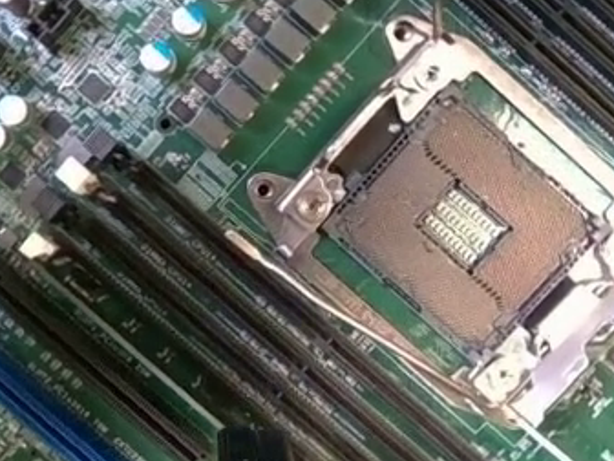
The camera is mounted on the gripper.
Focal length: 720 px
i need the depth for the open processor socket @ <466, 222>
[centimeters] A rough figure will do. approximately 20 centimeters
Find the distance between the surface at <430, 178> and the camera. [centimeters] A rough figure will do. approximately 20 centimeters
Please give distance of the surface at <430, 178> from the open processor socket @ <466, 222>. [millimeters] approximately 16 millimeters
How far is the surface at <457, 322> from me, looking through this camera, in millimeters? approximately 204 millimeters
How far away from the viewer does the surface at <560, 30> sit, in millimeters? approximately 202 millimeters
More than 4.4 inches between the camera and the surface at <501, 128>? yes
